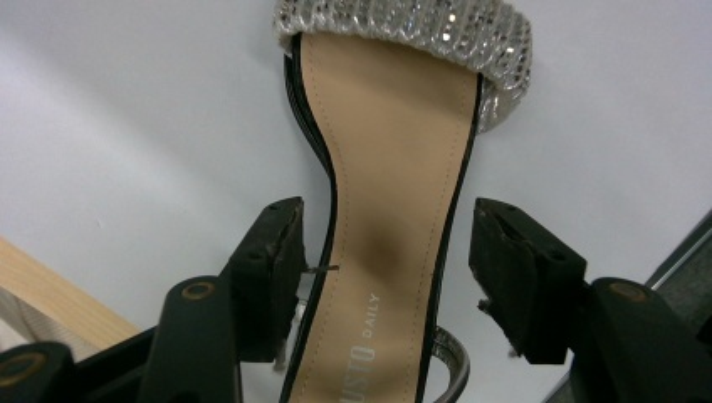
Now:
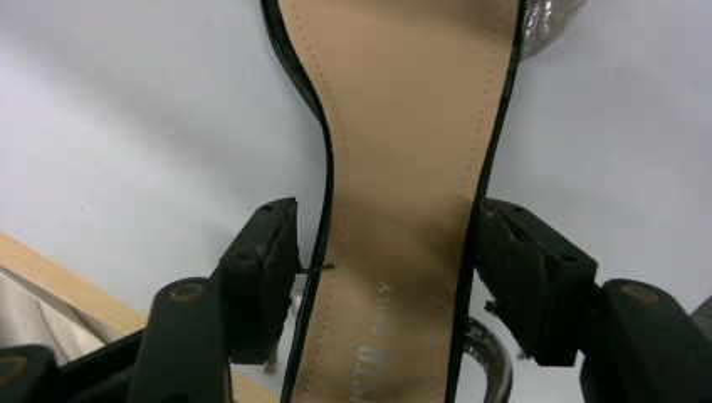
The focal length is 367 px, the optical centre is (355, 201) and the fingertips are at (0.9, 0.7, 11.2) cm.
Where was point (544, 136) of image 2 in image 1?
[493, 190]
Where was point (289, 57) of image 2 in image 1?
[306, 116]
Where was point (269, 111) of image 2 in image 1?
[280, 155]
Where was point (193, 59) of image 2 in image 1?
[222, 107]
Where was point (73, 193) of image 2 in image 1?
[90, 211]
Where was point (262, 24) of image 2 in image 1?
[284, 87]
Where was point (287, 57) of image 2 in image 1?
[304, 115]
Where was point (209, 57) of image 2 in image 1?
[235, 107]
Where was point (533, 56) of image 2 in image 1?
[485, 132]
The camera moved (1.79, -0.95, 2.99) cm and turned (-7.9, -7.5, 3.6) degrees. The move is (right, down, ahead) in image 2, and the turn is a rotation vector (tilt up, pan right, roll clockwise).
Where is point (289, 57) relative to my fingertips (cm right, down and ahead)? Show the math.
Match in image 1: (306, 116)
Lens distortion: small
Corrected for the turn = (306, 116) rotated by (7.9, 7.5, -3.6) degrees = (346, 64)
Disparity in x = 346 - 289 = 57 px
Pixels from centre = 346 - 355 = -9 px
Depth = (focal length × move right - pixels from centre × move ahead) / disparity = (367 × 1.79 - (-9) × 2.99) / 57 = (656.93 - (-26.91)) / 57 = 683.84 / 57 = 12.0 cm
Right of the camera = (x - centre x) × depth / focal length = (289 - 355) × 12.0 / 367 = -2.2 cm
Down from the camera = (y - centre y) × depth / focal length = (57 - 201) × 12.0 / 367 = -4.7 cm
Offset = (right, down, depth) - fingertips = (-2.2, -4.7, 12.0) - (0.9, 0.7, 11.2) = (-3.1, -5.4, 0.8) cm
Would the fingertips close on that exact spot? no
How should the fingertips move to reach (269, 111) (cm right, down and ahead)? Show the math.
Match in image 1: (280, 155)
Lens distortion: small
Corrected for the turn = (280, 155) rotated by (7.9, 7.5, -3.6) degrees = (323, 107)
Disparity in x = 323 - 269 = 54 px
Pixels from centre = 323 - 355 = -32 px
Depth = (focal length × move right - pixels from centre × move ahead) / disparity = (367 × 1.79 - (-32) × 2.99) / 54 = (656.93 - (-95.68)) / 54 = 752.61 / 54 = 13.9 cm
Right of the camera = (x - centre x) × depth / focal length = (269 - 355) × 13.9 / 367 = -3.3 cm
Down from the camera = (y - centre y) × depth / focal length = (111 - 201) × 13.9 / 367 = -3.4 cm
Offset = (right, down, depth) - fingertips = (-3.3, -3.4, 13.9) - (0.9, 0.7, 11.2) = (-4.2, -4.1, 2.7) cm
Would the fingertips close on that exact spot? no
